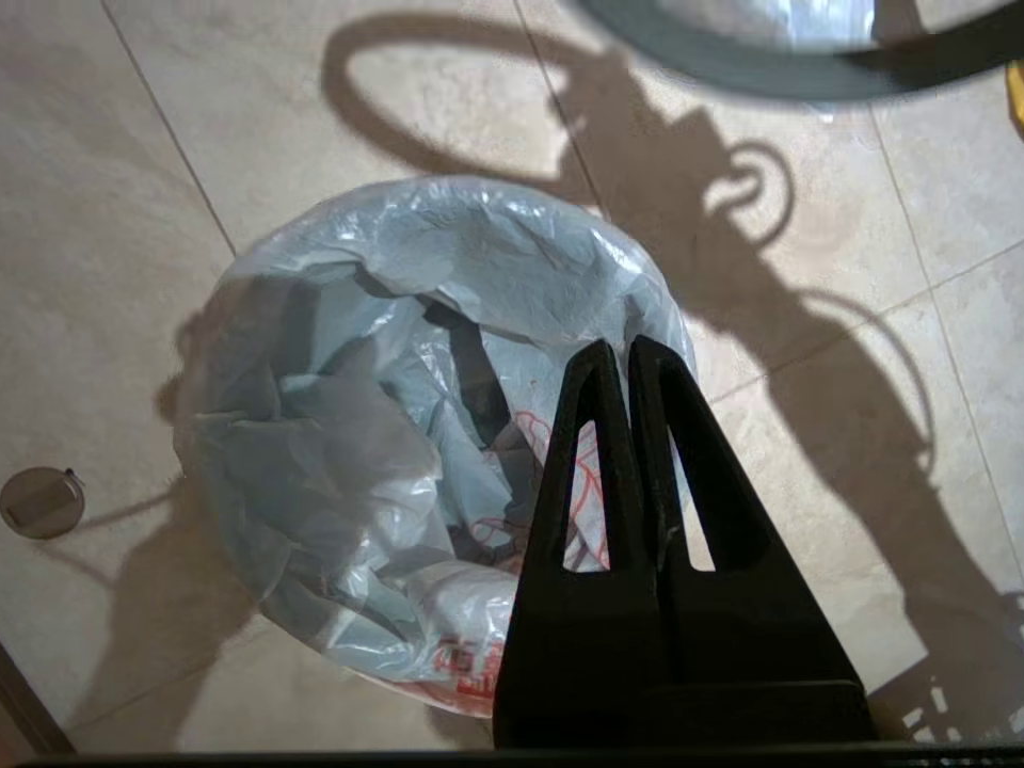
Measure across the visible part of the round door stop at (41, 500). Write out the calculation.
Physical size ≈ 5.9 cm
Edge pixels: (41, 467), (41, 539)
Apparent size = 539 - 467 = 72 px
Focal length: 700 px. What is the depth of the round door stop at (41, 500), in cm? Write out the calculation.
Distance from the camera = focal length · physical size / apparent size = 700 · 5.9 / 72 = 57.4 cm
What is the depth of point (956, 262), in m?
0.72
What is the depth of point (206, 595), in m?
0.59
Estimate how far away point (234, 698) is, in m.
0.60
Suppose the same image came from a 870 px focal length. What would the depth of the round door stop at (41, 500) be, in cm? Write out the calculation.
Distance from the camera = focal length · physical size / apparent size = 870 · 5.9 / 72 = 71.3 cm
